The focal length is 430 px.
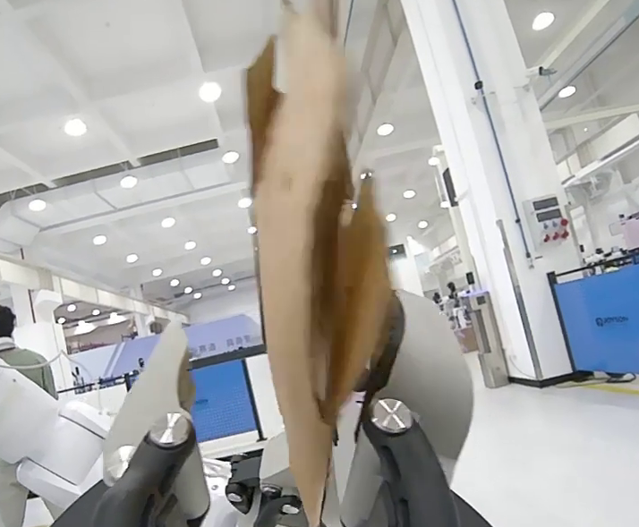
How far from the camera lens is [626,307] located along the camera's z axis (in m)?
3.44

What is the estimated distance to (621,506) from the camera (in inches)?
70.19

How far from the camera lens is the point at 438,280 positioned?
5575 mm

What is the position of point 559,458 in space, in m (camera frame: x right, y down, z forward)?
(1.364, 1.133, 2.420)

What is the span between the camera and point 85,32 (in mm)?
3740

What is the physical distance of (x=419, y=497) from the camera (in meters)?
0.07

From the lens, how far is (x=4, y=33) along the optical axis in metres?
3.46

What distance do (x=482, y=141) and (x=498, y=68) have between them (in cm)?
57.1

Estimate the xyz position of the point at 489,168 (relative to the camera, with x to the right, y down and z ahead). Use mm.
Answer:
(1316, -743, 3706)

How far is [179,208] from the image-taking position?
6.12 meters

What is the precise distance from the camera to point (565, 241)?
12.624ft

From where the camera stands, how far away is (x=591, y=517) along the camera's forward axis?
175.8 cm

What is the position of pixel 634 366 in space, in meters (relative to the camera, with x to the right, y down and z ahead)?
(2.459, 0.816, 3.407)
